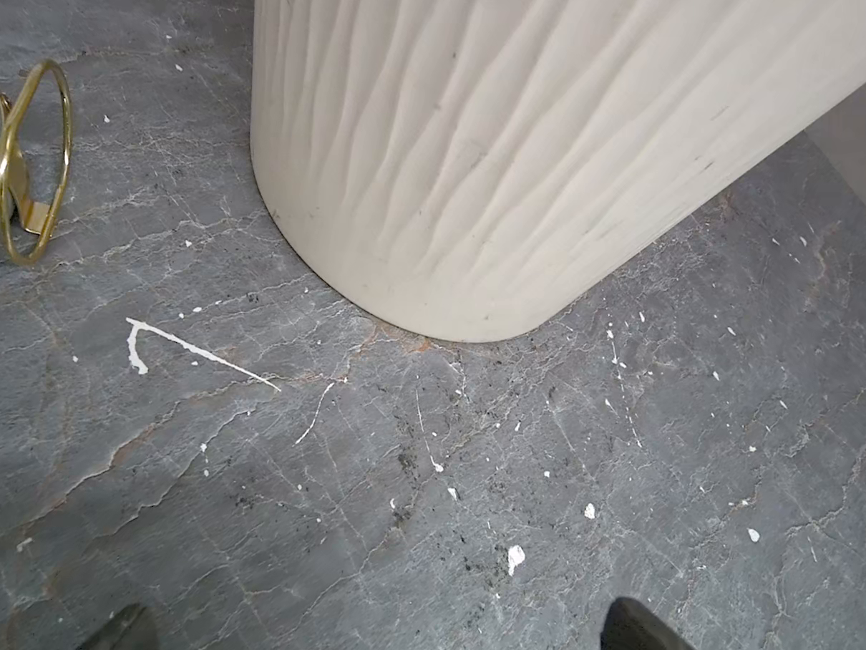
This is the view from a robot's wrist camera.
Q1. left or right of the jaws: the bin seen at (x=516, y=141)
A1. right

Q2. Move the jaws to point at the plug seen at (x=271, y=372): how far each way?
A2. No plug in view, so I can't say.

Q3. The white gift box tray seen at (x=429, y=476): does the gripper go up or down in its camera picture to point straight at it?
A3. This image doesn't seem to have a white gift box tray in it.

